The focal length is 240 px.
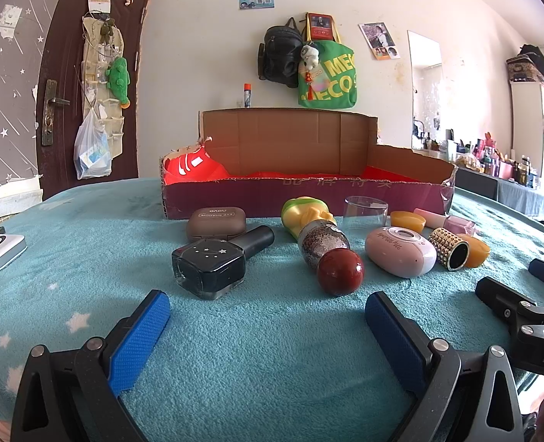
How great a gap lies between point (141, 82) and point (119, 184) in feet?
3.675

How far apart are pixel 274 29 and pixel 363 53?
0.597m

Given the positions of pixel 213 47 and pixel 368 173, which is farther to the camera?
pixel 213 47

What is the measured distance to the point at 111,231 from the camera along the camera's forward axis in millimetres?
196

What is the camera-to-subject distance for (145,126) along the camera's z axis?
4.020ft

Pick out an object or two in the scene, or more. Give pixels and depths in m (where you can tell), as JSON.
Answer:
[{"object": "brown case", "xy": [215, 223], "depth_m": 0.178}, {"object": "red ball cap", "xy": [328, 253], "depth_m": 0.123}, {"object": "pink oval gadget", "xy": [399, 250], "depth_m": 0.130}, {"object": "cardboard box", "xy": [298, 191]}, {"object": "teal blanket", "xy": [253, 364], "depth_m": 0.078}, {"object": "black bottle", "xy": [214, 263], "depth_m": 0.119}]

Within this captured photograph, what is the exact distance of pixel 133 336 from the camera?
0.225ft

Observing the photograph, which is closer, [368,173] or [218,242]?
[218,242]

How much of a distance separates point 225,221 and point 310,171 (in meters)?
0.342

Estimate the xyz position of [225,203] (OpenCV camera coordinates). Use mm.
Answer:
(-45, -17, 226)

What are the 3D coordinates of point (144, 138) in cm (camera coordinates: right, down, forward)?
(-78.4, -51.2, 125.2)

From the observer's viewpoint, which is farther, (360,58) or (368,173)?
(360,58)

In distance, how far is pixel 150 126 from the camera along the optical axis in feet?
4.028

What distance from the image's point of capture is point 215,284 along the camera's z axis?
11.5 cm

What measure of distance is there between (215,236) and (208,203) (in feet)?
0.192

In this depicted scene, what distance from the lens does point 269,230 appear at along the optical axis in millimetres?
174

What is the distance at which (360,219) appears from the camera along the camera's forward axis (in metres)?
0.183

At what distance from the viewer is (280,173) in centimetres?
47.7
